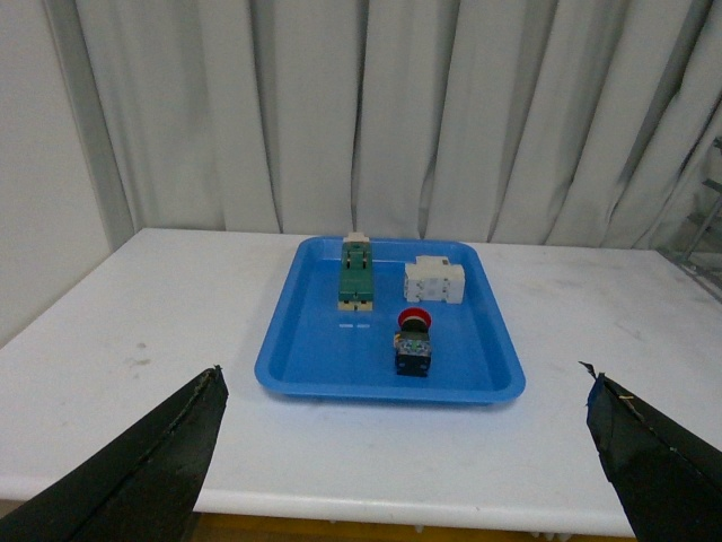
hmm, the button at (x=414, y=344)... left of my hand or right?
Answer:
right
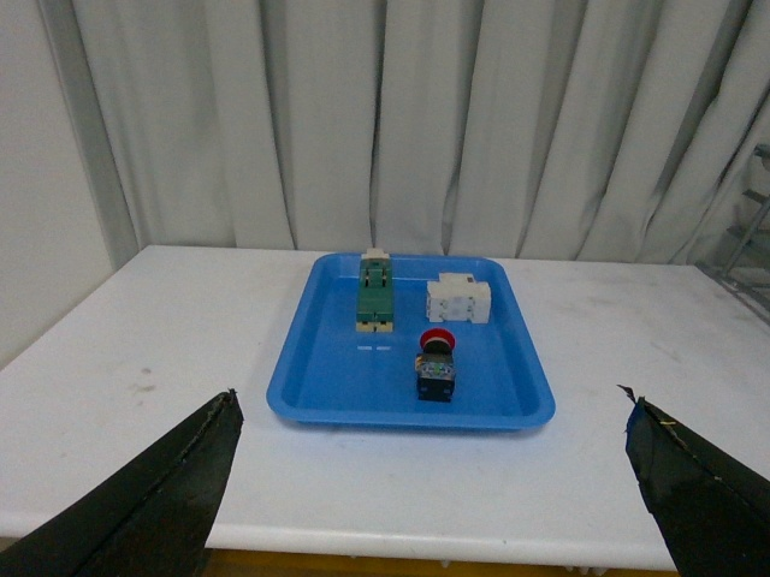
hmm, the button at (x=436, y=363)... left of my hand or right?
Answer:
right
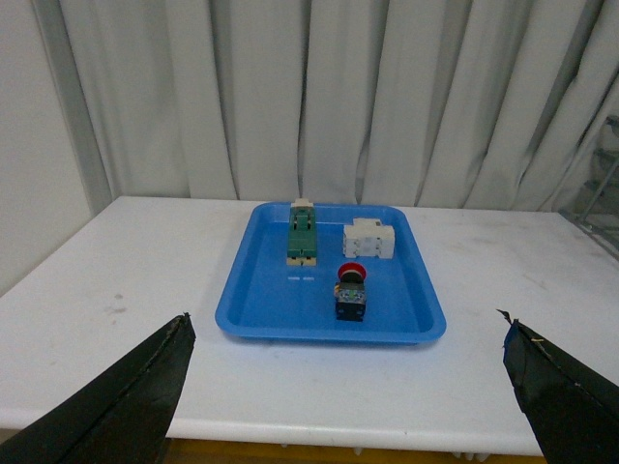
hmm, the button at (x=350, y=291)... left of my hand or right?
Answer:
right
